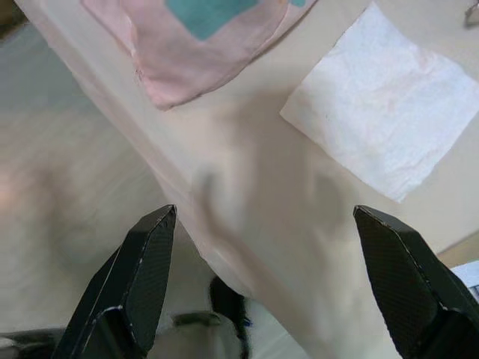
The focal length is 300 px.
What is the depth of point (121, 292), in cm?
6.8
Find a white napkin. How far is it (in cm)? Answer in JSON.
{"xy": [385, 104], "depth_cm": 19.6}
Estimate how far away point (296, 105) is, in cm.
20.0
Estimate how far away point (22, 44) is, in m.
0.837
